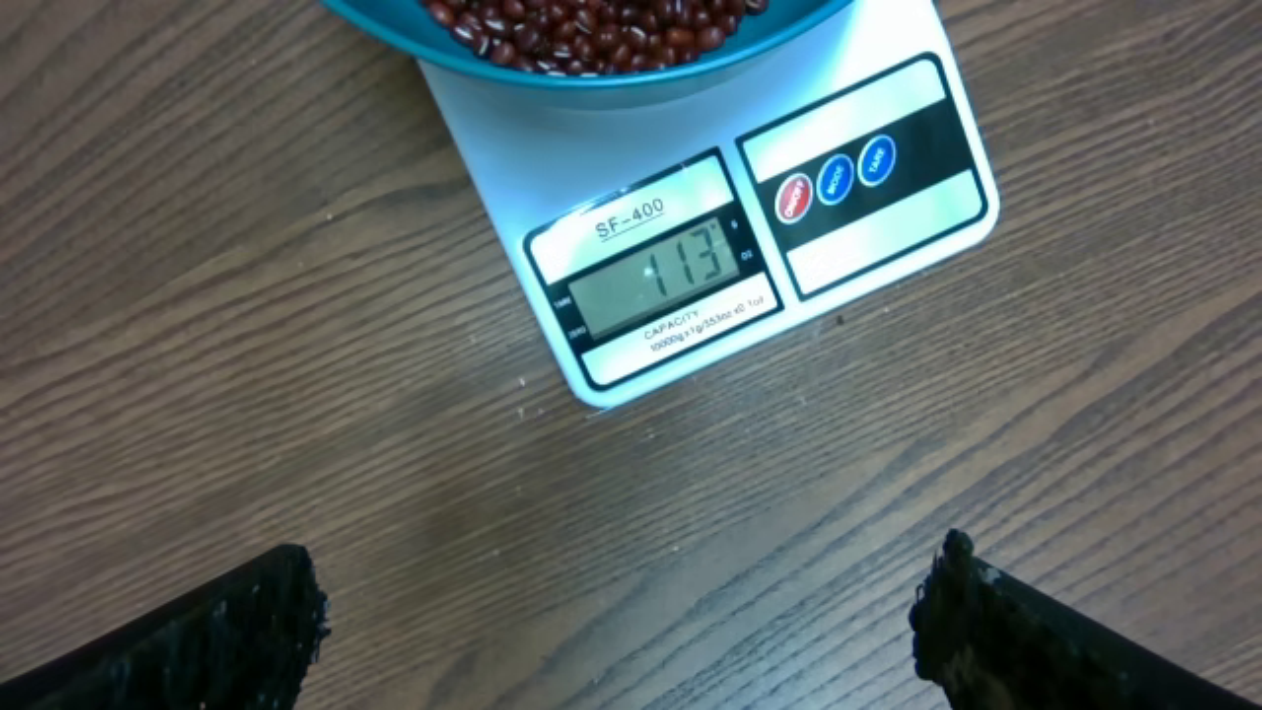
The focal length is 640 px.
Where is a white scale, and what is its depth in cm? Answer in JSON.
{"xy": [702, 215], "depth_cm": 20.3}
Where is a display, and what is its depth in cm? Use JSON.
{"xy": [685, 263], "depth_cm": 20.5}
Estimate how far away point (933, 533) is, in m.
0.228
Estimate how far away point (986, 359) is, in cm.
22.4
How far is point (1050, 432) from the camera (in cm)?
22.6
